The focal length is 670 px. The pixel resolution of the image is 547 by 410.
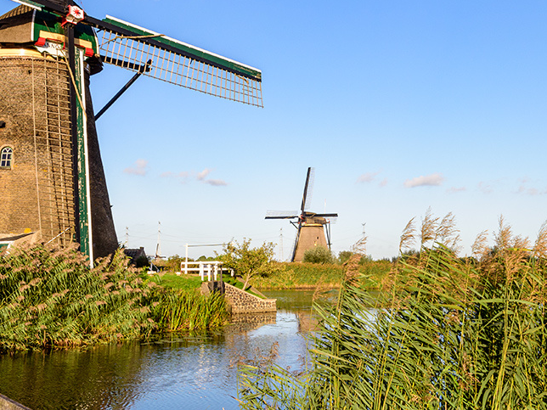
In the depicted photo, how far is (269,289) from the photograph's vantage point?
39.7 m

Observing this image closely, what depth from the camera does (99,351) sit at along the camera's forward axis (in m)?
15.7

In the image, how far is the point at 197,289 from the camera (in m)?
22.7

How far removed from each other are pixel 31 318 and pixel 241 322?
10229 millimetres

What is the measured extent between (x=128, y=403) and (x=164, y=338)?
25.6 ft

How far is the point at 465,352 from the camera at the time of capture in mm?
4777

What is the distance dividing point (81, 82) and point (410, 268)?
18.5 metres

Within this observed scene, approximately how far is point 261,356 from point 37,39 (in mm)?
13022

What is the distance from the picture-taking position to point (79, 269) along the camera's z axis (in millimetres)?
16598

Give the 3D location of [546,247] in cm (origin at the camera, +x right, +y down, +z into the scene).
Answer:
(203, 31, 510)

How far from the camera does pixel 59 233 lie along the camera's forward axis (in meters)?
19.0

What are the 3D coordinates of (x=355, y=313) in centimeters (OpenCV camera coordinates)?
(60, 81, 507)

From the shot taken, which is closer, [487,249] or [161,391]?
[487,249]

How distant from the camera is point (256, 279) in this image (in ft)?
126

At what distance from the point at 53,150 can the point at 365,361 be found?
1848 cm

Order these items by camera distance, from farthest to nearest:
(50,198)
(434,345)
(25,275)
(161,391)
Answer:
(50,198)
(25,275)
(161,391)
(434,345)

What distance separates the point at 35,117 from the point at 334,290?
18.0m

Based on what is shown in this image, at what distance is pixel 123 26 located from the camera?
22389 mm

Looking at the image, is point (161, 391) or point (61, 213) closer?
point (161, 391)

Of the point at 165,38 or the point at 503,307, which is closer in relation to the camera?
the point at 503,307

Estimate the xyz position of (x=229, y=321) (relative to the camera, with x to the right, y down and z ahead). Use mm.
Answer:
(-1582, 4054, 23671)

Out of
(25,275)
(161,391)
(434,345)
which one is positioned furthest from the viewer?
(25,275)

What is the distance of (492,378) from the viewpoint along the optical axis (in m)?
4.74
